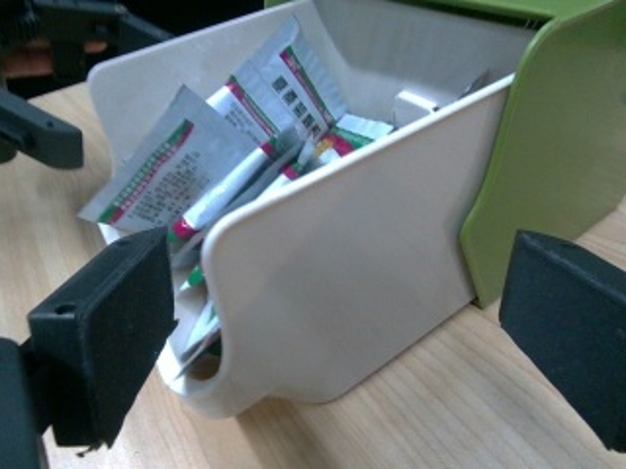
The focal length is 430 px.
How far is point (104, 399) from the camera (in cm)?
6.7
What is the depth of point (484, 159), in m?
0.135
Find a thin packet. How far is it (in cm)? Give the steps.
Location: (192, 147)
Endpoints: (126, 229), (219, 116)
Size in the image = sqrt((219 - 126)^2 + (229 - 116)^2) = 146 px
True size ≈ 6.5 cm
Depth = focal length * true size / size in the image = 430 * 6.5 / 146 = 19.1 cm
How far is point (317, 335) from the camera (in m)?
0.138
